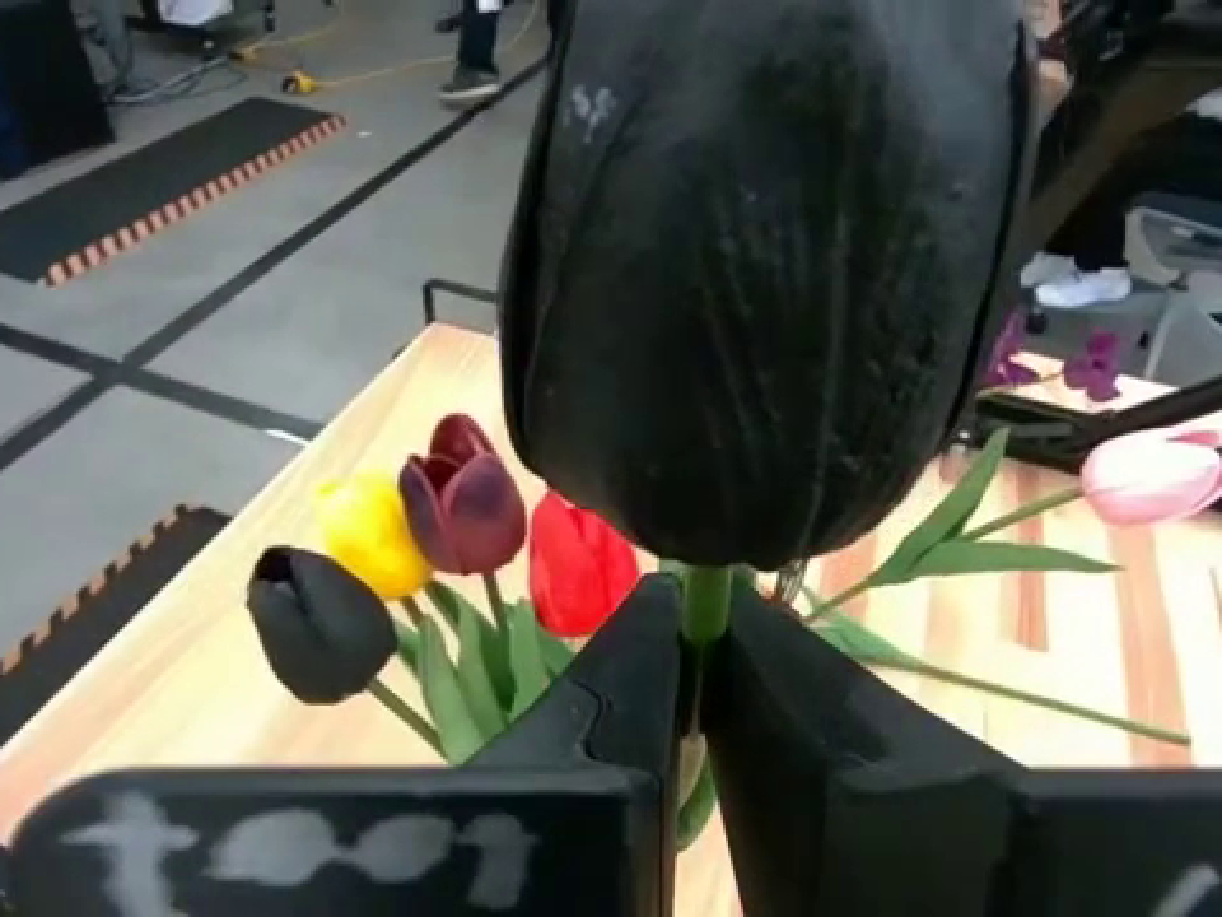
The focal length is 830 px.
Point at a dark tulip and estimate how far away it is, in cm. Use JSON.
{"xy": [759, 263], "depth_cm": 7.4}
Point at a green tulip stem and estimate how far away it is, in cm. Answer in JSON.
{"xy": [380, 691], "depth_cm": 24.1}
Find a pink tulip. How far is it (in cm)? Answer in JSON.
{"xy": [1157, 480], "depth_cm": 29.5}
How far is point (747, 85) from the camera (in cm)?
7.0
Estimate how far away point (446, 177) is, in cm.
302.7
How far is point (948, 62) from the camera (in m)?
0.072
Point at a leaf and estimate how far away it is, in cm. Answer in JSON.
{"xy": [940, 526], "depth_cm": 37.6}
